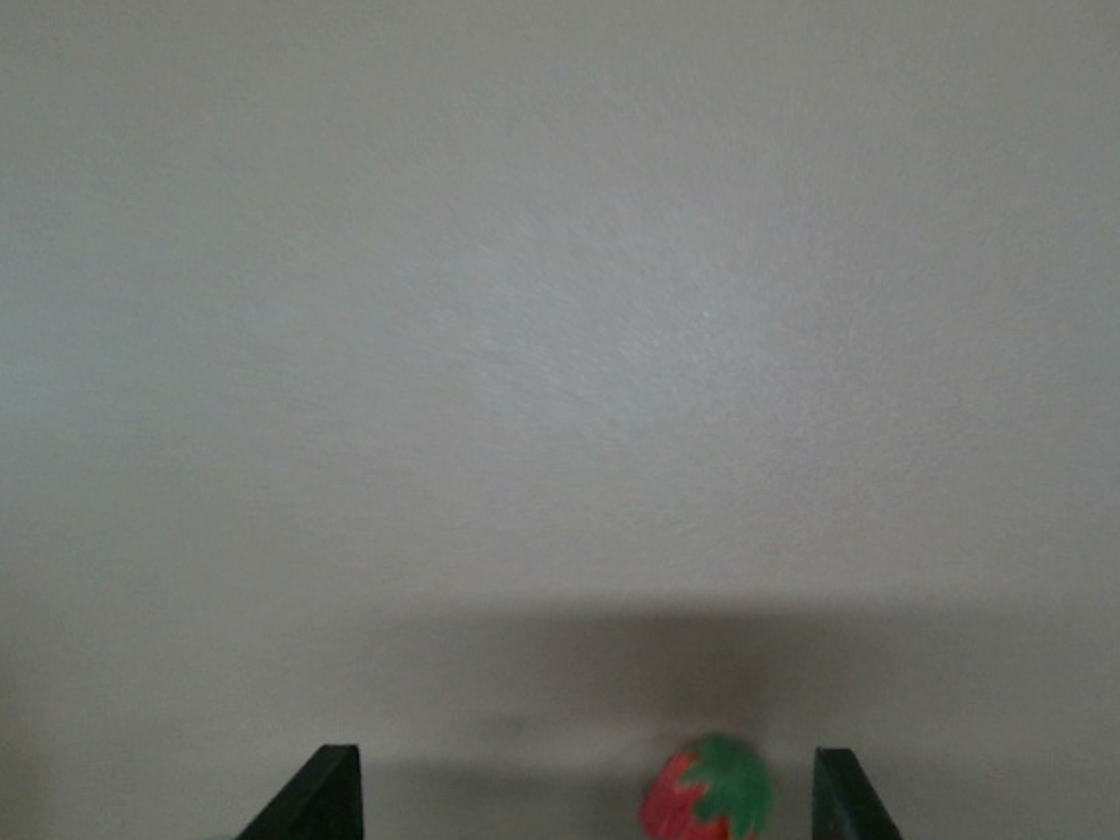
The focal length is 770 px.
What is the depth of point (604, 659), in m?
0.217
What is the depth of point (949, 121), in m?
0.214
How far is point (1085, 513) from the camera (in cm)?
21.3
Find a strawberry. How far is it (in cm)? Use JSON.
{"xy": [706, 803], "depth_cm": 19.8}
